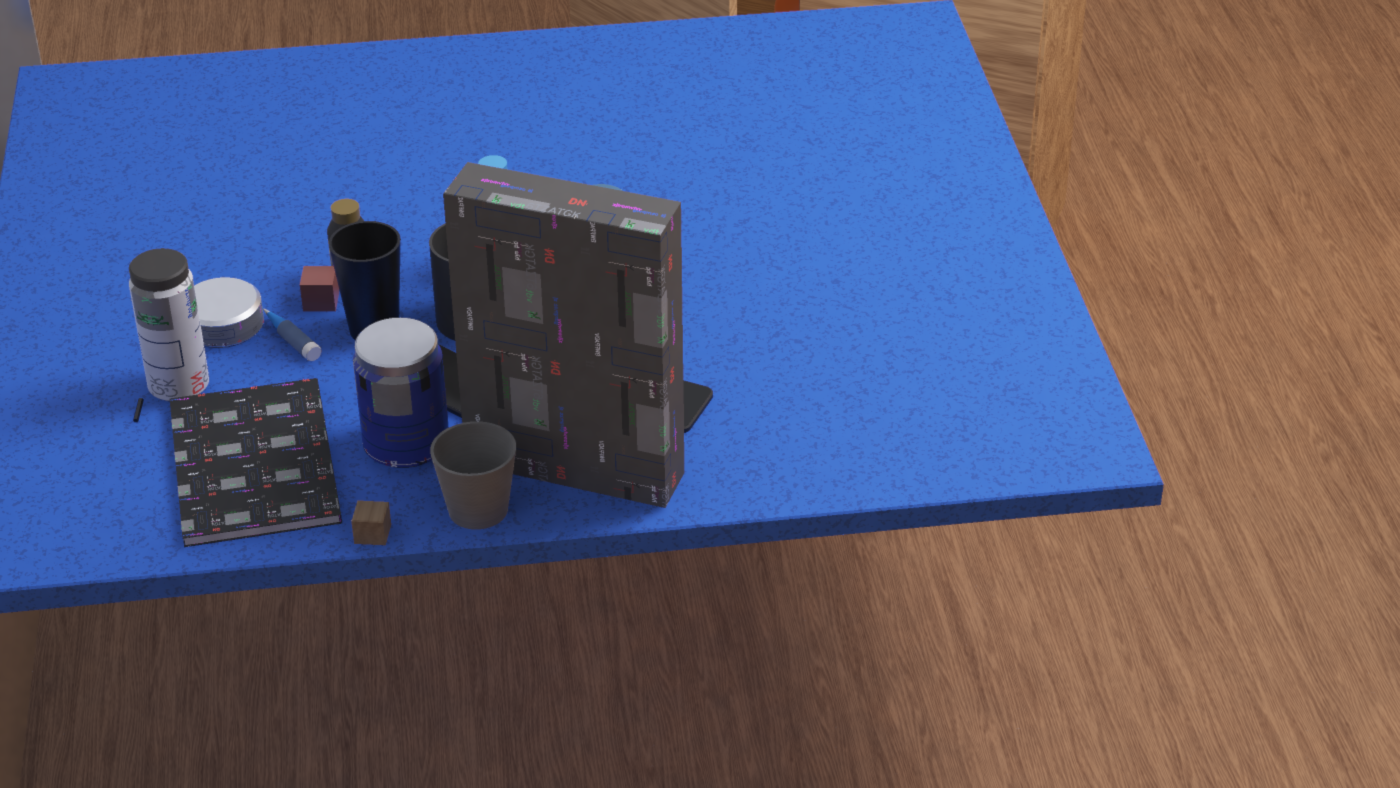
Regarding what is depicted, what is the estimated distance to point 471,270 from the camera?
223.8 centimetres

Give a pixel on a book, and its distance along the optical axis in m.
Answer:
(253, 462), 2.376 m

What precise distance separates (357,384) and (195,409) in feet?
0.662

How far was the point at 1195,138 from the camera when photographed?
4030 millimetres

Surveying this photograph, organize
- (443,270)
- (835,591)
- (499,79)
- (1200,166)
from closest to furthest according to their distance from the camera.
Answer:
(443,270) < (499,79) < (835,591) < (1200,166)

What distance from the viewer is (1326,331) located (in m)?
3.610

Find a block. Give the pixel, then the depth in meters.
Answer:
(319, 289), 2.573 meters

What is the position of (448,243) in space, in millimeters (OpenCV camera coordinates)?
(-229, -137, 2228)

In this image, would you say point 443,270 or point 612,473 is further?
point 443,270

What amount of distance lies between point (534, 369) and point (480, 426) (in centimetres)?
8.3

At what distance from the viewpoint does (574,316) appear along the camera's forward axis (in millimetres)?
2230

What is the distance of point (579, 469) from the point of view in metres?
2.343

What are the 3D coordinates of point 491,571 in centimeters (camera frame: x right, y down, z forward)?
(-27.3, 23.3, 320.8)

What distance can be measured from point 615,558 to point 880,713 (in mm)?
438

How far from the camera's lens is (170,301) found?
2.390 metres

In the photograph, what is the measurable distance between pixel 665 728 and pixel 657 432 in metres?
0.795

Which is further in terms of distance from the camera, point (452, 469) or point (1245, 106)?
point (1245, 106)

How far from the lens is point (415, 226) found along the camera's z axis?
2715 millimetres

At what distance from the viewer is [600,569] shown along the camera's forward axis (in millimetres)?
3210
